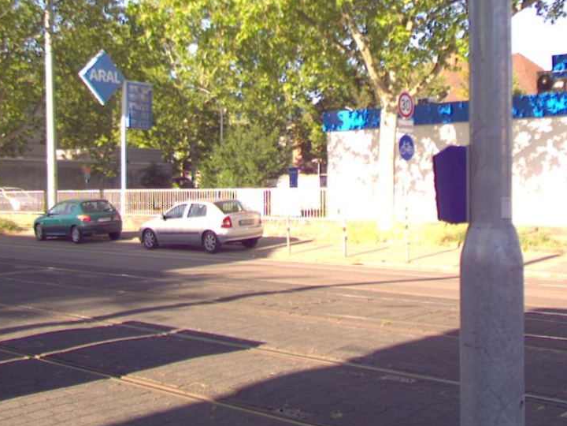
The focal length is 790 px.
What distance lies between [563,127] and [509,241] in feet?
19.7

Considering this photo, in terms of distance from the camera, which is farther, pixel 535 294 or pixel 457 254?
pixel 457 254

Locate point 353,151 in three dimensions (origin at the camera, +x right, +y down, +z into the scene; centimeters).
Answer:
(255, -214, 2819)

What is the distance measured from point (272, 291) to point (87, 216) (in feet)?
51.7

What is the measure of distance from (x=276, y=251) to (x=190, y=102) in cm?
3975

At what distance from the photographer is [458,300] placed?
9.93 metres

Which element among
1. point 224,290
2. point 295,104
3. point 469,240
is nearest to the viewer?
point 224,290

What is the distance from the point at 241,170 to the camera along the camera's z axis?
32718 mm

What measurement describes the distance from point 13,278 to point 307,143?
57771mm

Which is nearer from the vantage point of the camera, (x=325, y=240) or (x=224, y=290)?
(x=224, y=290)

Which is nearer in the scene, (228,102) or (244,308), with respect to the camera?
(244,308)

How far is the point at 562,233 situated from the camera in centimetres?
2208

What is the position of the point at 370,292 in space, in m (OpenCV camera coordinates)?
(1.21, 1.06, 10.92)

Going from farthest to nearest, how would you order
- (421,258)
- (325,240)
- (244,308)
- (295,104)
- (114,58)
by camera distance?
(295,104)
(114,58)
(325,240)
(421,258)
(244,308)

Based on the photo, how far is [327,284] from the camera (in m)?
12.3

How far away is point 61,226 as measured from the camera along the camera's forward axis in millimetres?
26152

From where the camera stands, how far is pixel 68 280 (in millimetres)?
12614

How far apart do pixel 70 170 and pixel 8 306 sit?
44.2 meters

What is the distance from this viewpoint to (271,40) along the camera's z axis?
22.3 meters

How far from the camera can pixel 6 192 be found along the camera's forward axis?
43.3m

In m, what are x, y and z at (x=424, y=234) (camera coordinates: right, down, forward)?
(3.67, 0.55, 20.46)

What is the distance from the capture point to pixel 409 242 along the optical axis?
67.5 feet

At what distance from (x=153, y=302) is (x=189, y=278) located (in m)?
3.12
